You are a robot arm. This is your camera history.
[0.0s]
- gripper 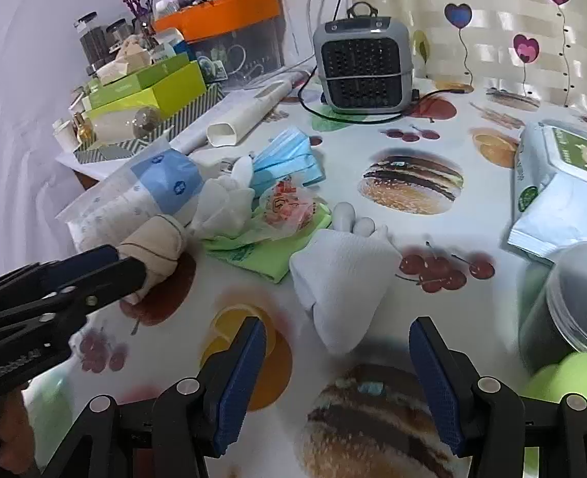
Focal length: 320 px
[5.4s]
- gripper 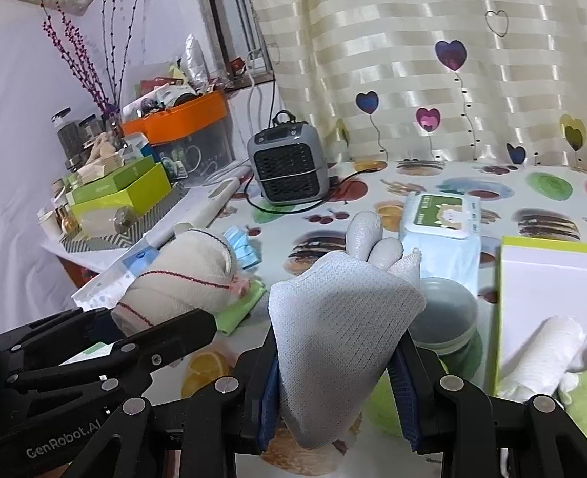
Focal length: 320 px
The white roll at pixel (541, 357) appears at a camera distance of 160 mm.
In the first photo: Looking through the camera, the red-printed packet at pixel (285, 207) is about 238 mm away.
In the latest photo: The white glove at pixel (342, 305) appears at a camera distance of 102 mm.
